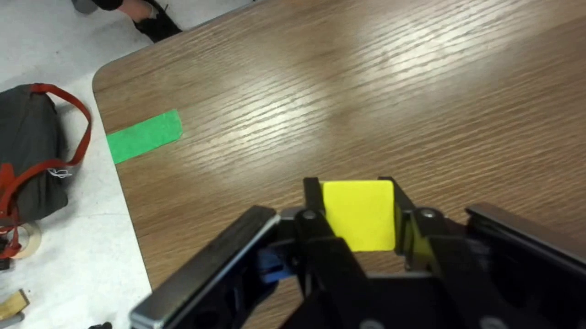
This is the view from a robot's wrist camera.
please estimate depth for the point at <290, 48>
A: 15.5 cm B: 25.8 cm
=> B
The point at <161, 287> is how far from the camera?
A: 19.4 cm B: 9.0 cm
=> B
In this picture, how far from the camera is the point at <221, 64>?
A: 14.1 cm B: 48.1 cm C: 26.1 cm
=> C
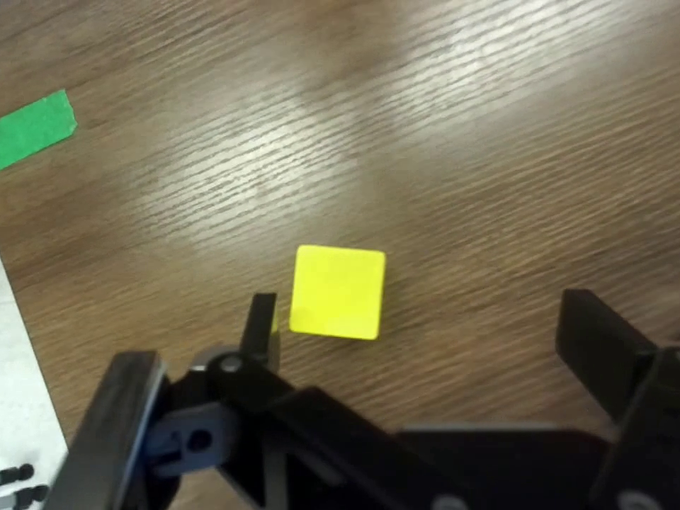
please estimate depth for the point at <296, 200>
A: 24.2 cm B: 15.8 cm
=> A
The point at <571, 85> is how far from the camera?
A: 4.2 cm B: 23.7 cm C: 13.3 cm D: 7.5 cm
=> B
In this picture, how far from the camera is the point at <54, 305>?
A: 100.9 cm B: 203.3 cm C: 24.8 cm D: 50.0 cm
=> C
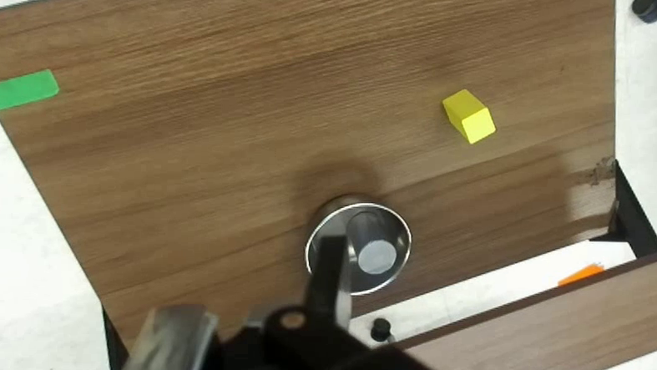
please estimate depth for the point at <288, 231>
A: 70.8 cm B: 36.8 cm C: 136.3 cm D: 19.1 cm
=> A
The point at <578, 326> is how far from the camera?
A: 48.1 cm B: 80.9 cm
=> B
In this picture, how far from the camera is the point at <42, 350>?
A: 231.7 cm B: 156.6 cm C: 342.7 cm D: 507.0 cm
=> B
